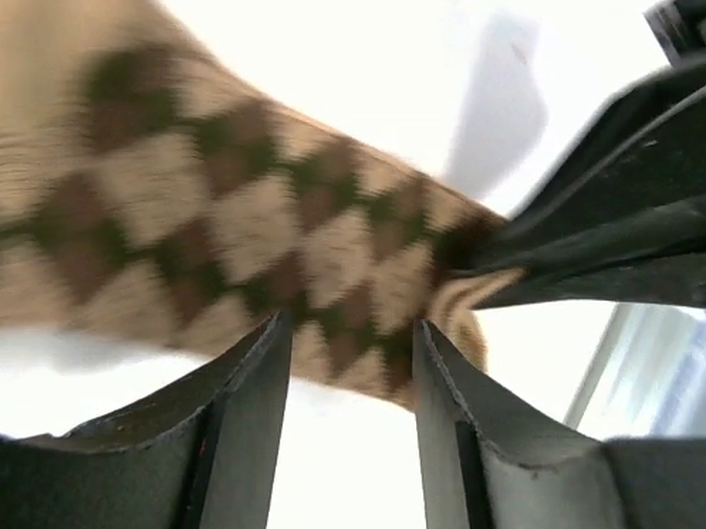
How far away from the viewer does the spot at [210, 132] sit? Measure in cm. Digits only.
15.5

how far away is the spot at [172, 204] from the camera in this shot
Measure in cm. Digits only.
15.3

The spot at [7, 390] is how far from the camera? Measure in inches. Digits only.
6.0

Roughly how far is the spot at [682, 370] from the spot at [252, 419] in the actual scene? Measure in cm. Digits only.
28.3

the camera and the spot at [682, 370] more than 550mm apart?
no

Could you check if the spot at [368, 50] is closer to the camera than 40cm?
yes

